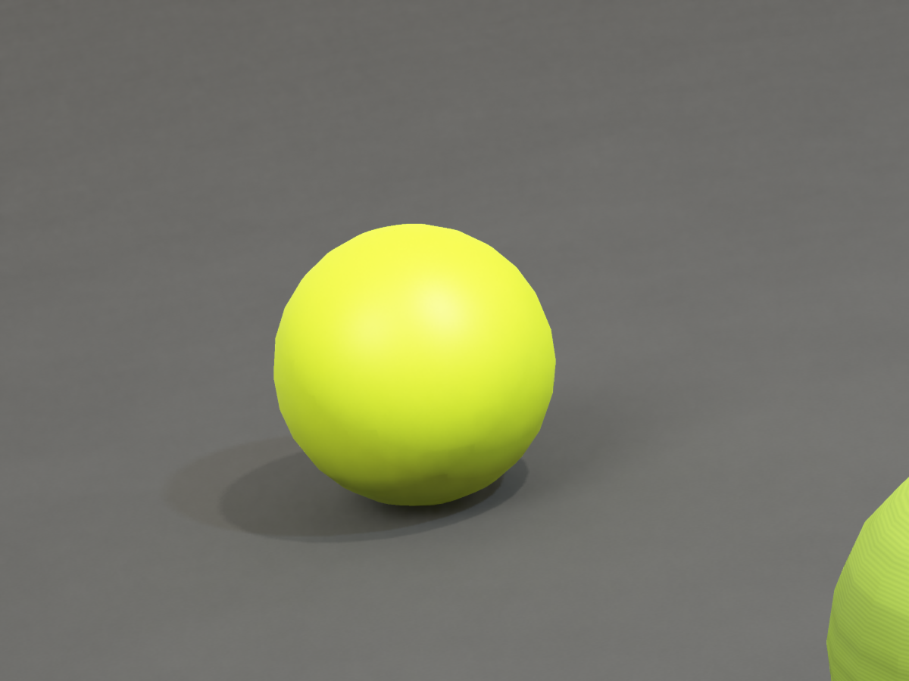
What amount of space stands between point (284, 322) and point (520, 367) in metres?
0.057

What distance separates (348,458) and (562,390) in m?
0.110

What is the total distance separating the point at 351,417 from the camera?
502mm

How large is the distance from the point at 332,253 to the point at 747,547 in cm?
12.1

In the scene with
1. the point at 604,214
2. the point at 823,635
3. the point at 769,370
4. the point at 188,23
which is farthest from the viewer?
the point at 188,23

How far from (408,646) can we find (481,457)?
6.7 centimetres

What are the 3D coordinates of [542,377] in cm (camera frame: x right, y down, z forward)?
(2.0, 0.9, 51.5)

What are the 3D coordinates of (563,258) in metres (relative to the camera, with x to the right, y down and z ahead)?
(0.036, -0.027, 0.742)

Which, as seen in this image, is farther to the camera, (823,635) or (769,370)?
(769,370)

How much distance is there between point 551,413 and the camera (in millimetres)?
586

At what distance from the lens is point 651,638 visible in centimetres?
44.0

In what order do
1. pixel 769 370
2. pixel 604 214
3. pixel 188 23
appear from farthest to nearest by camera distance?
pixel 188 23 → pixel 604 214 → pixel 769 370

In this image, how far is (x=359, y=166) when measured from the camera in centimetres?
95.1

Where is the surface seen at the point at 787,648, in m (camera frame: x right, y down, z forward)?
(0.063, 0.059, 0.425)

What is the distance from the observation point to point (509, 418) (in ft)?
1.666

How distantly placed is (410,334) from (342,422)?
0.085ft

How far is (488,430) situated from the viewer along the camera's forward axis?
505mm

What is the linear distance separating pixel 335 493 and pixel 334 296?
0.067m

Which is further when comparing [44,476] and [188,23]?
[188,23]

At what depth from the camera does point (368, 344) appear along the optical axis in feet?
1.634

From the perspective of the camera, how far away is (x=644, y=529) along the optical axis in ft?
1.628

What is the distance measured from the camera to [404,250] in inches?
20.06

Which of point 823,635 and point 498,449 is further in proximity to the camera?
point 498,449
